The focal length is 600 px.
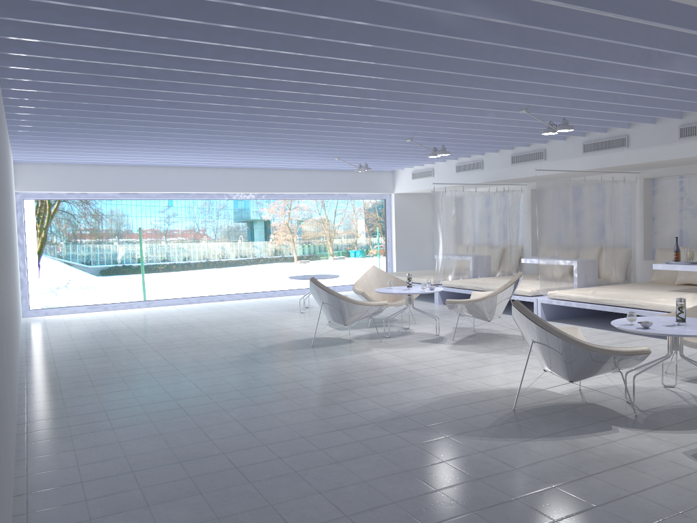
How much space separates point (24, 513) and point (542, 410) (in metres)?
3.13

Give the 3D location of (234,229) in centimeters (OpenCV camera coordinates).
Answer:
(-244, -69, 1293)

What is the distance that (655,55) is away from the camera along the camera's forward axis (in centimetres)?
470

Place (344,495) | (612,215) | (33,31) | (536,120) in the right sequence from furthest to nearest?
(612,215), (536,120), (33,31), (344,495)

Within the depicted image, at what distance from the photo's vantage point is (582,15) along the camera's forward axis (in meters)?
3.82

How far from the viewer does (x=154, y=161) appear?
1003cm

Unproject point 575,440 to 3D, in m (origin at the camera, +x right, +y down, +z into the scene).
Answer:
(1.32, 1.05, 3.52)

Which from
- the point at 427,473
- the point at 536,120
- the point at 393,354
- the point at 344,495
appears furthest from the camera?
the point at 536,120

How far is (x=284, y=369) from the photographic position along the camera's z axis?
5.55 metres

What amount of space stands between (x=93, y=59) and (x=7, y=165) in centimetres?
228

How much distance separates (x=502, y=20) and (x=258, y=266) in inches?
403

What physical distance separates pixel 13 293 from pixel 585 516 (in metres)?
4.92

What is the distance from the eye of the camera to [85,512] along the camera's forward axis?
2.78 meters

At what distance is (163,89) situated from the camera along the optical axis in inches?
197

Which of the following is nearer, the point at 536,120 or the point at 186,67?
the point at 186,67

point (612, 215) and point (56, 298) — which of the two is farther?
point (56, 298)

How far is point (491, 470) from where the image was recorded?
313cm

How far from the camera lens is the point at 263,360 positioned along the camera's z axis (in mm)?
5957

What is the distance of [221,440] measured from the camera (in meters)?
3.70

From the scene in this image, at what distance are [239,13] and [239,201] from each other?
964 centimetres

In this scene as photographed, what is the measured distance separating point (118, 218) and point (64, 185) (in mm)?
2119

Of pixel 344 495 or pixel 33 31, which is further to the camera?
pixel 33 31

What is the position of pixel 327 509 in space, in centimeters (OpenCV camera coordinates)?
(-10, 113, 275)
